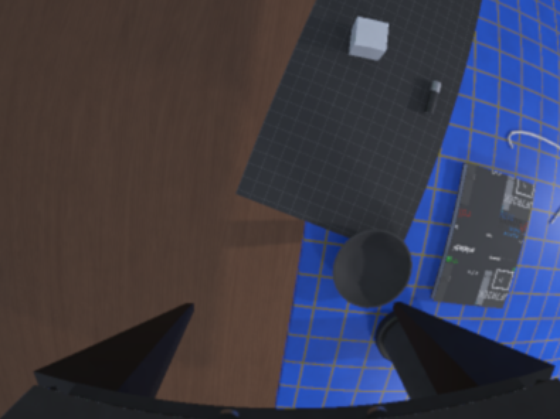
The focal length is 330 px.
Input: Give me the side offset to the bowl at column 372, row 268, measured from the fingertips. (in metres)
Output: Roughly 0.119 metres right for the bowl at column 372, row 268.
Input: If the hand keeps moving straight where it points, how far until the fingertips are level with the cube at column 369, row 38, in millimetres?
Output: Around 260 millimetres to go.
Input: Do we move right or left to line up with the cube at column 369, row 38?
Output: Going by the photo, right.
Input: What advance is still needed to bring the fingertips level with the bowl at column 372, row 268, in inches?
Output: It's 11.4 inches.
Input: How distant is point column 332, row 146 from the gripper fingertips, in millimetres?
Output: Around 317 millimetres to point column 332, row 146.
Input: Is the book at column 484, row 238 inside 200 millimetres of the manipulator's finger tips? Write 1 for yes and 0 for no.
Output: 0
